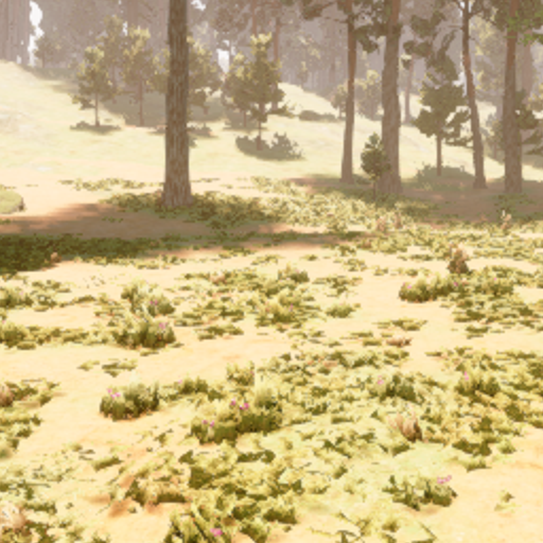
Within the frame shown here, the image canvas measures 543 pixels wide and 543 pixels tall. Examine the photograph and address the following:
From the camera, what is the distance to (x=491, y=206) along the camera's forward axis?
3620cm

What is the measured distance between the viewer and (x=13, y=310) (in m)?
12.6

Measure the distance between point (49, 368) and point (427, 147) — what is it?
58589 millimetres

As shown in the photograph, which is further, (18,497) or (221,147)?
(221,147)

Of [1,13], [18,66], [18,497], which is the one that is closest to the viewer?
[18,497]

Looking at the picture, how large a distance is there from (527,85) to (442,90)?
94.3ft

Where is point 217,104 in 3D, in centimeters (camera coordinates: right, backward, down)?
(-579, -7688, -1931)

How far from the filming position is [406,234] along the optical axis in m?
23.1

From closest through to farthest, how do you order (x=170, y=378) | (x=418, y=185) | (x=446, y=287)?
(x=170, y=378)
(x=446, y=287)
(x=418, y=185)

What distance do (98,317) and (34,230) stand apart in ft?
48.0

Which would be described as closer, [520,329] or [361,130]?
[520,329]

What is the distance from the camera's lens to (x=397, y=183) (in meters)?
41.0

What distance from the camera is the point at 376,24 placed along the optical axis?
39.3 m

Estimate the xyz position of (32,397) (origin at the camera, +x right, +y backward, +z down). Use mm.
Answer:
(-2547, -8152, 1310)

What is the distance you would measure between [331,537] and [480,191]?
3910 cm

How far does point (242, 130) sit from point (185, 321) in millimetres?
48147

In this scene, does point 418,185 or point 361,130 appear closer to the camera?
point 418,185

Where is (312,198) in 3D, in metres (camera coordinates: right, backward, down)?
(2.28, -34.52, -3.91)

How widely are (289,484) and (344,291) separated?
26.3 ft

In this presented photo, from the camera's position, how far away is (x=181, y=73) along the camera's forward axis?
2892 centimetres

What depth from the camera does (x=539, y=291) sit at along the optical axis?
1336cm

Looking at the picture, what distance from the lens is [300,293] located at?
13291 millimetres

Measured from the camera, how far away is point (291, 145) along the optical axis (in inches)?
2133
